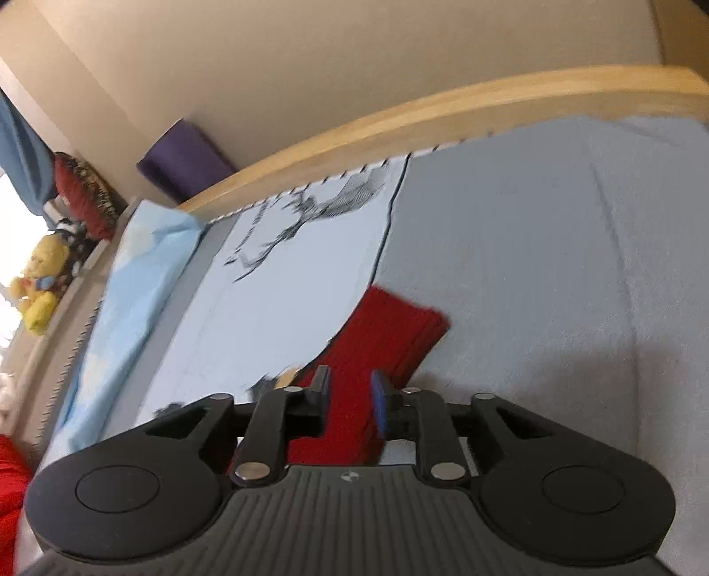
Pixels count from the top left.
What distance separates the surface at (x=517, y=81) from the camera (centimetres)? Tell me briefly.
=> The estimated depth of the surface at (x=517, y=81) from the camera is 28.4 centimetres.
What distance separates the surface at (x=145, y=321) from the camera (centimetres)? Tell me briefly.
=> The estimated depth of the surface at (x=145, y=321) from the camera is 49.3 centimetres.
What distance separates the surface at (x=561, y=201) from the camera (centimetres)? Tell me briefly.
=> The estimated depth of the surface at (x=561, y=201) from the camera is 21.2 centimetres.
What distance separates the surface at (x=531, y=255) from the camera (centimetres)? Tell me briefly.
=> The estimated depth of the surface at (x=531, y=255) from the camera is 20.4 centimetres.
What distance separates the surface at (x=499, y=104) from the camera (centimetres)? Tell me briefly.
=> The estimated depth of the surface at (x=499, y=104) from the camera is 27.2 centimetres.
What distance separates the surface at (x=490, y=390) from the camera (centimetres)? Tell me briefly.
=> The estimated depth of the surface at (x=490, y=390) from the camera is 17.0 centimetres.
